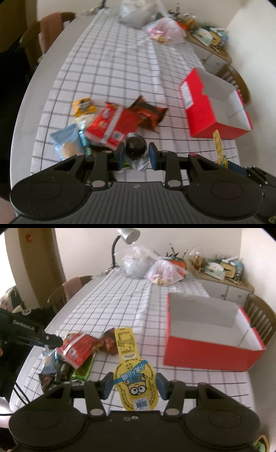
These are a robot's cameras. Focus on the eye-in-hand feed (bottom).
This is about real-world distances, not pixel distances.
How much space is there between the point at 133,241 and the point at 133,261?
0.720 feet

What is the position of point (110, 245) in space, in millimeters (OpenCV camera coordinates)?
(-228, -892, 877)

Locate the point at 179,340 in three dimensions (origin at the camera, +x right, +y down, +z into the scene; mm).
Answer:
(85, -10, 243)

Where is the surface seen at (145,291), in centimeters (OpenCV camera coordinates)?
(4.9, -27.7, 61.3)

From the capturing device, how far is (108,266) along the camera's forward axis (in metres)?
1.033

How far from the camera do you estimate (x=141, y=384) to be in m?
0.136

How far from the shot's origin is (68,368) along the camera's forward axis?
294 mm

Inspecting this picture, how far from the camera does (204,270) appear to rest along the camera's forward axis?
81.0cm

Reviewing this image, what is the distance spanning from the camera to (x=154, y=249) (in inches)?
34.87

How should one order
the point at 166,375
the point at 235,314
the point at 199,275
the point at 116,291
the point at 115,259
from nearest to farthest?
1. the point at 166,375
2. the point at 235,314
3. the point at 116,291
4. the point at 199,275
5. the point at 115,259

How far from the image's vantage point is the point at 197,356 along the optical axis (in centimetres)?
26.6

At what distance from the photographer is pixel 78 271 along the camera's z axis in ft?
3.509

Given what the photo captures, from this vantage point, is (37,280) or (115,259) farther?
(37,280)

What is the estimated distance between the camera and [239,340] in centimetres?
33.1

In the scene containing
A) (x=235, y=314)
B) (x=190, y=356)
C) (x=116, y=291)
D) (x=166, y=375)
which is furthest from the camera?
(x=116, y=291)

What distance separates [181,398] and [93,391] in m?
0.056

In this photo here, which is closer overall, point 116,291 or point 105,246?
point 116,291

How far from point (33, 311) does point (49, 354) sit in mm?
625

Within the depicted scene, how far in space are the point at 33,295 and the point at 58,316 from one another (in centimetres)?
183.0

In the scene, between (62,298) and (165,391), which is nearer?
(165,391)

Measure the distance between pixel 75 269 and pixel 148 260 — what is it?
84.0 cm

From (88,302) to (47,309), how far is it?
0.394 m

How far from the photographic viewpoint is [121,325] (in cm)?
44.1
